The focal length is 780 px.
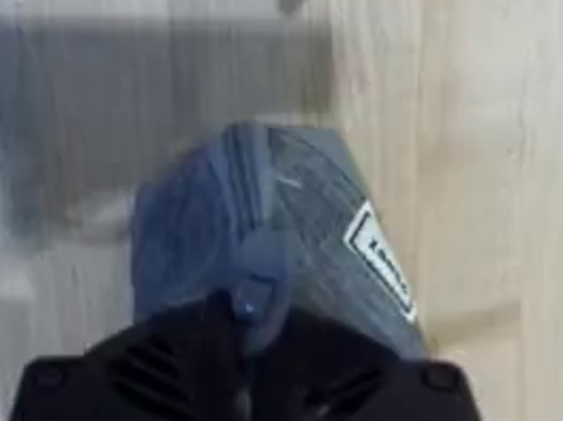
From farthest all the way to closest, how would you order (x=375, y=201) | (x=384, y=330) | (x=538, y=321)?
(x=538, y=321), (x=375, y=201), (x=384, y=330)

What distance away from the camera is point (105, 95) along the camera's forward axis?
260 mm

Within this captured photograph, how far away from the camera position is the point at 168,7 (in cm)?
26.0

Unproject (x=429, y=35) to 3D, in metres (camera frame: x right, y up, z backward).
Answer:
(0.052, 0.062, -0.286)

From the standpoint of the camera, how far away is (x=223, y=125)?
0.273 m

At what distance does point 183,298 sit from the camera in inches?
7.89

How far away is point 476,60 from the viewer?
0.961ft

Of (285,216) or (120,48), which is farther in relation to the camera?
(120,48)

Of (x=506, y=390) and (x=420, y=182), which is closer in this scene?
(x=420, y=182)

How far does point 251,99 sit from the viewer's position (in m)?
0.274

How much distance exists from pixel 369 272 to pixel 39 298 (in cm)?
12.4

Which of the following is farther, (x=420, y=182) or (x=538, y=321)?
(x=538, y=321)

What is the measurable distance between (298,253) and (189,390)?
5.4 cm

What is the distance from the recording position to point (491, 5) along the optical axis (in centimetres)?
29.0

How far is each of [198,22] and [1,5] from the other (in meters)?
0.063

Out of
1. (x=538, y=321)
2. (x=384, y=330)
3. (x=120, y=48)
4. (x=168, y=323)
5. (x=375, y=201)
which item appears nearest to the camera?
(x=168, y=323)

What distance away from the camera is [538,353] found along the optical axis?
0.329 m

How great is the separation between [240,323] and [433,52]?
5.79 inches

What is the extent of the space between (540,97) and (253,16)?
11.4 cm

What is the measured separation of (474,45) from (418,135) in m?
0.037

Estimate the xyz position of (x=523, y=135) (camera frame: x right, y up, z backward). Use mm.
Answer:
(91, 28, -305)

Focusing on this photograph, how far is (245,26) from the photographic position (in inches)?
10.54

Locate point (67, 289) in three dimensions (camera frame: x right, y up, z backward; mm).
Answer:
(-75, -28, -270)
